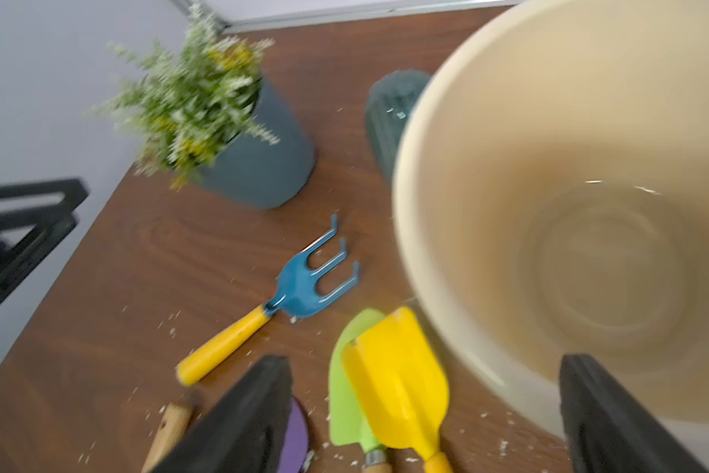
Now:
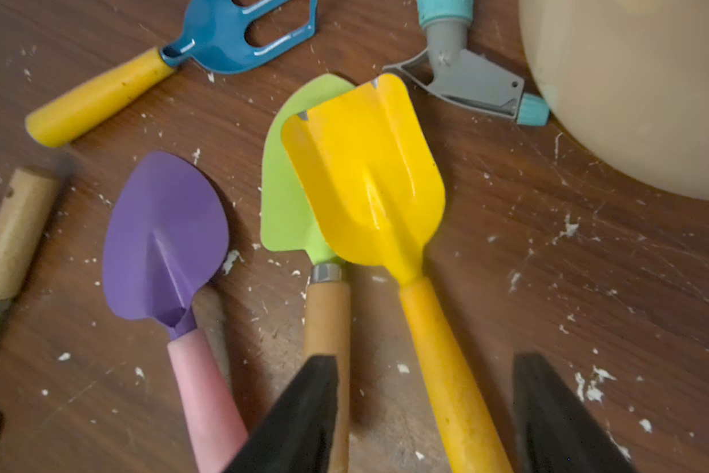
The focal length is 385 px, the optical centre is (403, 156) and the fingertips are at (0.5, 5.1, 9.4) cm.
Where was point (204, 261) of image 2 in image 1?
[290, 462]
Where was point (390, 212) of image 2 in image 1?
[413, 404]
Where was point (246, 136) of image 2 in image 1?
[317, 359]
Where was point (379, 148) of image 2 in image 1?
[402, 358]
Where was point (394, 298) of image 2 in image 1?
out of view
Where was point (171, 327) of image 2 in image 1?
out of view
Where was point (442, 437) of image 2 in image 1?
out of view
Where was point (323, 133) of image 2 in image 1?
[367, 353]
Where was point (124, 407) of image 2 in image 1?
out of view
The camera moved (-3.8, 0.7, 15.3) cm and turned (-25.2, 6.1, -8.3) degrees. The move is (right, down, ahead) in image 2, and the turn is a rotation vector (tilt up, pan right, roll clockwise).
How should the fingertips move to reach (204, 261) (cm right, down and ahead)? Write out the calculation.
In image 1: (290, 462)
Lens distortion: small
Without the rotation = (290, 462) rotated by (25.2, -6.1, 8.3) degrees = (245, 236)
Parallax in x = 245 − 204 = 41 px
Pixels from centre = 245 − 403 = -158 px
Depth = (focal length × move right − pixels from centre × move ahead) / parallax = (385 × (-3.8) − (-158) × 15.3) / 41 = (-1463 − (-2417.4)) / 41 = 954.4 / 41 = 23.3 cm
Right of the camera ≈ -12.1 cm
Down from the camera ≈ 6.0 cm
Offset = (right, down, depth) − fingertips = (-12.1, 6.0, 23.3) − (0.5, 5.1, 9.4) = (-12.6, 0.9, 13.9) cm
Between the fingers? no
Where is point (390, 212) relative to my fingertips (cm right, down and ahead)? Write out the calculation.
In image 1: (413, 404)
Lens distortion: small
Without the rotation = (413, 404) rotated by (25.2, -6.1, 8.3) degrees = (354, 205)
Parallax in x = 354 − 390 = -36 px
Pixels from centre = 354 − 403 = -49 px
Depth = (focal length × move right − pixels from centre × move ahead) / parallax = (385 × (-3.8) − (-49) × 15.3) / (-36) = (-1463 − (-749.7)) / (-36) = -713.3 / (-36) = 19.8 cm
Right of the camera ≈ -0.7 cm
Down from the camera ≈ 2.7 cm
Offset = (right, down, depth) − fingertips = (-0.7, 2.7, 19.8) − (0.5, 5.1, 9.4) = (-1.2, -2.4, 10.4) cm
Between the fingers? no
